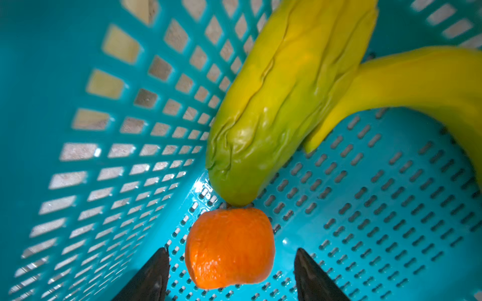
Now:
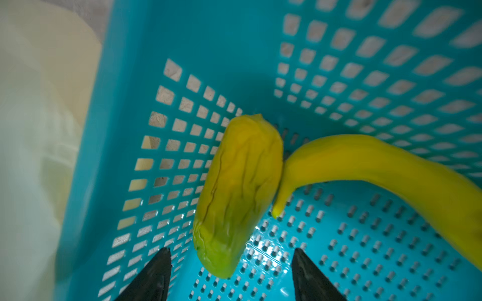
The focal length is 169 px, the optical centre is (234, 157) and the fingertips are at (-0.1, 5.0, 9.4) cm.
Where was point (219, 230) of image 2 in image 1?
[260, 136]
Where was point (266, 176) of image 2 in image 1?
[353, 62]
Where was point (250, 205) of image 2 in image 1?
[318, 102]
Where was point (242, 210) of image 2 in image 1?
[305, 109]
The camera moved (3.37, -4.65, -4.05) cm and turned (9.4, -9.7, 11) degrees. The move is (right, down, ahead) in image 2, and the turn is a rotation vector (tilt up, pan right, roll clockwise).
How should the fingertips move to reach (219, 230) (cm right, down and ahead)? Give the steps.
Same point in image 1: (260, 136)
Lens distortion: small
Corrected for the turn = (260, 136) rotated by (-9.4, 9.7, -11) degrees = (288, 156)
Disparity in y = 156 - 230 = -74 px
Pixels from centre = 156 - 157 = -1 px
Depth = (focal length * move down - pixels from centre * move ahead) / disparity = (169 * (-4.65) - (-1) * (-4.05)) / (-74) = (-785.85 - 4.05) / (-74) = -789.9 / (-74) = 10.7 cm
Right of the camera ~ -0.9 cm
Down from the camera ~ 4.3 cm
From the fingertips = (right, down, depth) - fingertips = (-0.9, 4.3, 10.7) - (-0.1, 5.0, 9.4) = (-0.8, -0.7, 1.3) cm
Between the fingers? maybe
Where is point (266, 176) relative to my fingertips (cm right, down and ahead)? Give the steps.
Same point in image 1: (353, 62)
Lens distortion: small
Corrected for the turn = (353, 62) rotated by (-9.4, 9.7, -11) degrees = (368, 62)
Disparity in y = 62 - 176 = -114 px
Pixels from centre = 62 - 157 = -95 px
Depth = (focal length * move down - pixels from centre * move ahead) / disparity = (169 * (-4.65) - (-95) * (-4.05)) / (-114) = (-785.85 - 384.75) / (-114) = -1170.6 / (-114) = 10.3 cm
Right of the camera ~ 2.0 cm
Down from the camera ~ 1.0 cm
From the fingertips = (right, down, depth) - fingertips = (2.0, 1.0, 10.3) - (-0.1, 5.0, 9.4) = (2.1, -4.0, 0.9) cm
Between the fingers? no
